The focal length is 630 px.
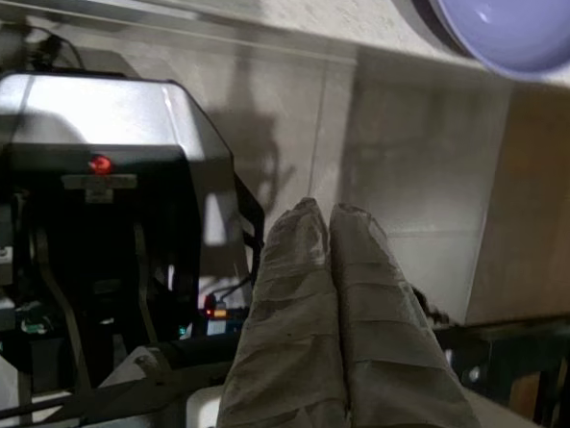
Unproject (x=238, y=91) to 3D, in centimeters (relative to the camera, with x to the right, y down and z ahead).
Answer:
(-9.0, -23.3, 122.7)

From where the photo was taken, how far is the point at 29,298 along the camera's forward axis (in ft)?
3.061

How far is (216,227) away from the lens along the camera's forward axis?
1022 mm

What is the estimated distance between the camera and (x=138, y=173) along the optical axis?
938mm

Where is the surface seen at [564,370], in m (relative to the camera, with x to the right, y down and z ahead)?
(0.265, 0.149, 0.591)

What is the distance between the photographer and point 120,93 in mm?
887

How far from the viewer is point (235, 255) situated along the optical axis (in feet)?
3.441

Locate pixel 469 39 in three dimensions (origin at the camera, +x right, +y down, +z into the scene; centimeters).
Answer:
(10.7, -10.1, 37.8)

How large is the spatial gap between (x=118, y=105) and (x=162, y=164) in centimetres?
11.2

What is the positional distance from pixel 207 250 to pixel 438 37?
2.294 ft

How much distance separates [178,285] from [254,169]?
13.40 inches

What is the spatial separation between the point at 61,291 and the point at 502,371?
0.637m

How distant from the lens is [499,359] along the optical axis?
54.6cm

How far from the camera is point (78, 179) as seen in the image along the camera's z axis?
2.933 feet

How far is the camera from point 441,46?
1.247 feet

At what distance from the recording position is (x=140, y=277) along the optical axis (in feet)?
3.261
